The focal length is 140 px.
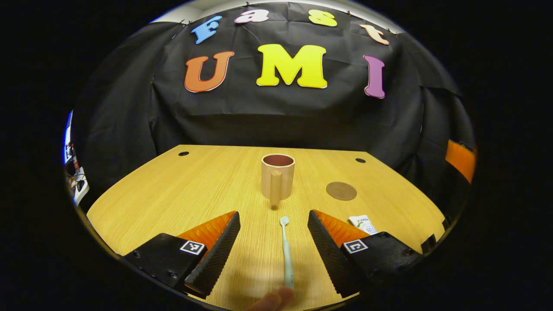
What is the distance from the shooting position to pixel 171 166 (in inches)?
16.30

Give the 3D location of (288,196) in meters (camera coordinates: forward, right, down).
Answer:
(0.324, 0.032, 0.104)

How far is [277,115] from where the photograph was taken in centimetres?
61.8

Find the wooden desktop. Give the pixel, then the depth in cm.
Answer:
[181, 190], 30.1 cm

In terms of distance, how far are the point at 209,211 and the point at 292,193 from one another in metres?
0.20

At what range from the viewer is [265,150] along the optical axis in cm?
61.9

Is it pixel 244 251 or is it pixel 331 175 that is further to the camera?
pixel 331 175

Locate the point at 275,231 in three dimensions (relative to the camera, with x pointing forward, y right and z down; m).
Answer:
(0.224, 0.000, 0.153)

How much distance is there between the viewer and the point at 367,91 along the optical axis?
512mm

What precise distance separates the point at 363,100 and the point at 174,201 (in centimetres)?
88.1

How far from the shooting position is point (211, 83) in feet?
1.80

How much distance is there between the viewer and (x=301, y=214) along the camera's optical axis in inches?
10.55

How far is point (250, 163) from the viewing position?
49.4 centimetres

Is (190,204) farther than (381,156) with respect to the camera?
No

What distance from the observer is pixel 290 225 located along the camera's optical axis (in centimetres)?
24.0

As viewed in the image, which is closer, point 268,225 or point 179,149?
point 268,225

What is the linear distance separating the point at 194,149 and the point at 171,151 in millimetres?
132

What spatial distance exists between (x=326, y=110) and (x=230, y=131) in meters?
0.48
